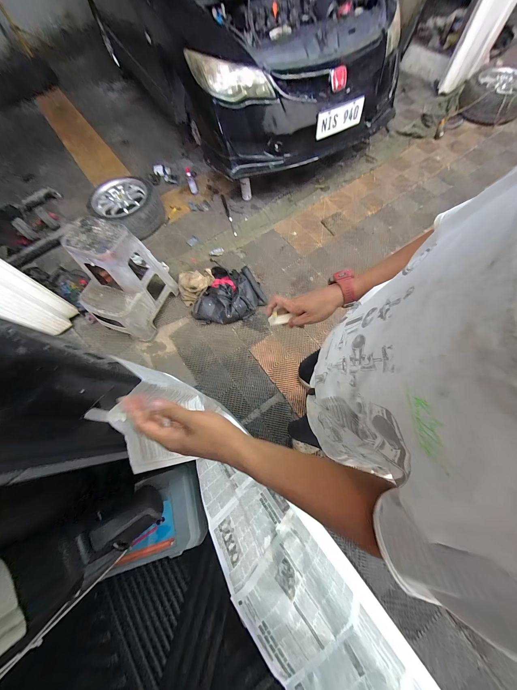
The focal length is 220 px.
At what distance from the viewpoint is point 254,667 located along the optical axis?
22.14 inches

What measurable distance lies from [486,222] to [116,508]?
0.704m

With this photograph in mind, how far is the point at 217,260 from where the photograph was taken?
1834 millimetres

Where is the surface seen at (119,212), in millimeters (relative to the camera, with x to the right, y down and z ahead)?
(-1089, -1038, 1765)

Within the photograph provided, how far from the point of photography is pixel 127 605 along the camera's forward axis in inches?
25.16

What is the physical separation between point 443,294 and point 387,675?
94.6 cm

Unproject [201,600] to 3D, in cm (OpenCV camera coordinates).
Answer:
(-16.4, 73.5, 64.8)

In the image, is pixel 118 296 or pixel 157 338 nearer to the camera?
pixel 118 296

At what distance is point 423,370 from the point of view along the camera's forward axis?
0.710 feet

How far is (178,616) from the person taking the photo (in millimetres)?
617

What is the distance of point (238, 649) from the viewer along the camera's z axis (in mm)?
568

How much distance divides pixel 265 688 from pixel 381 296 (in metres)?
0.960

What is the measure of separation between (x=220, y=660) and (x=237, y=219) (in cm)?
234.1

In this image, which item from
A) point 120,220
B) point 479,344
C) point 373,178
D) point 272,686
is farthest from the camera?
point 373,178

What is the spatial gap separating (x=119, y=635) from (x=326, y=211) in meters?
2.579

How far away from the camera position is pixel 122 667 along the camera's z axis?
0.579 metres

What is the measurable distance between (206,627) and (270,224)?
2.273m

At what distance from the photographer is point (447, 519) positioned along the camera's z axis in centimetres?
18.0

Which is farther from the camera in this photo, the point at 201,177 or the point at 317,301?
the point at 201,177

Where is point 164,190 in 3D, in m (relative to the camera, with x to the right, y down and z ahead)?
(-0.852, -1.400, 2.043)

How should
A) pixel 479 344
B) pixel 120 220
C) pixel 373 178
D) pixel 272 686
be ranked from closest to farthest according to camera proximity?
pixel 479 344 → pixel 272 686 → pixel 120 220 → pixel 373 178

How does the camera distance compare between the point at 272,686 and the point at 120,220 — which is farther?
the point at 120,220

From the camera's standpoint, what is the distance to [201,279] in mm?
1578
